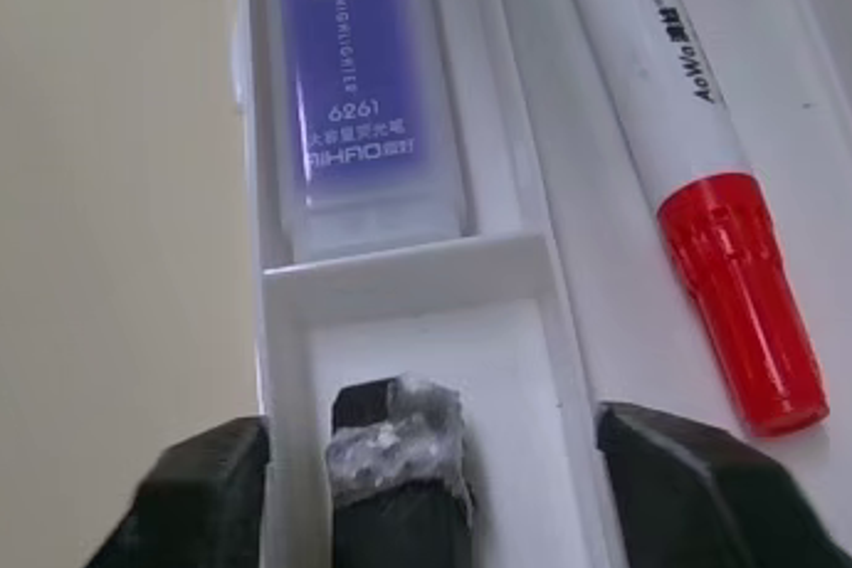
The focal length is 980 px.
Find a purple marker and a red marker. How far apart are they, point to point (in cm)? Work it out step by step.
Purple marker: pixel (361, 35), depth ≈ 14.3 cm
Red marker: pixel (653, 65), depth ≈ 14.2 cm
Difference in the image plane ≈ 4.3 cm
Depth difference = 14.3 − 14.2 = 0.1 cm
Total distance = √(difference in the image plane² + depth difference²) = √(4.3² + 0.1²) = 4.3 cm
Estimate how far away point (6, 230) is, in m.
0.159
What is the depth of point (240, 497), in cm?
9.5
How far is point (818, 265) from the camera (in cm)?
13.7
